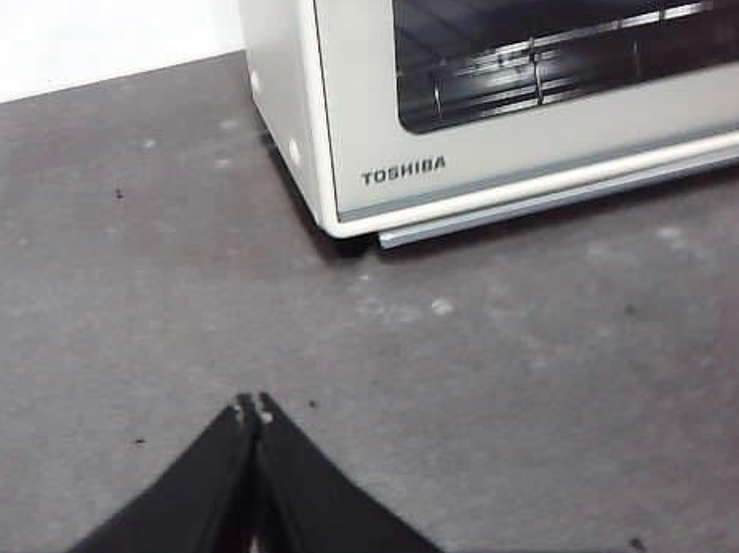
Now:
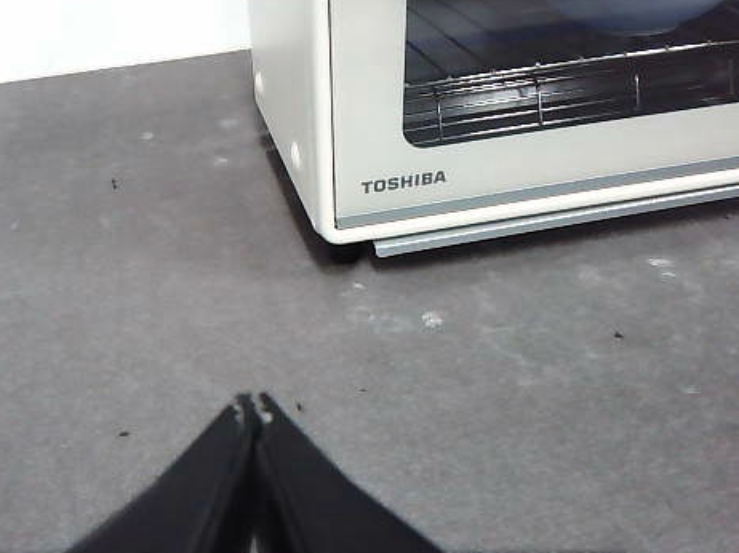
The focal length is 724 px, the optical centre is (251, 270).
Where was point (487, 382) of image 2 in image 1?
[499, 366]
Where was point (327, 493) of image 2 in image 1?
on the gripper
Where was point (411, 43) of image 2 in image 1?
[404, 30]
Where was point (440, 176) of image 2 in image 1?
[440, 162]
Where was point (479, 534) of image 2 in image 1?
[498, 520]
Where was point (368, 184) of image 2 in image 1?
[368, 175]
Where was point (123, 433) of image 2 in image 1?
[139, 441]
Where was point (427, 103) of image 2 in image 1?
[424, 89]
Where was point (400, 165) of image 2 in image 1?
[399, 153]
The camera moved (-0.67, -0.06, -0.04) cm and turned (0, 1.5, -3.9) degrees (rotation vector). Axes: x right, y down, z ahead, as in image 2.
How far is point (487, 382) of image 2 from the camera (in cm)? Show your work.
Match in image 1: (499, 366)
Lens distortion: small
Without the rotation = (499, 366) rotated by (0, -1.5, 3.9) degrees = (471, 381)
Disparity in x = 471 − 487 = -16 px
Pixels from centre = 471 − 251 = 220 px
Depth = (focal length × move right − pixels from centre × move ahead) ÷ disparity = (724 × (-0.67) − 220 × (-0.04)) ÷ (-16) = (-485.08 − (-8.8)) ÷ (-16) = -476.28 ÷ (-16) = 29.8 cm
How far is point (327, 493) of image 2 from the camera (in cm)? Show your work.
Match in image 1: it moves with the camera, so can't triangulate
Depth ≈ 9.1 cm
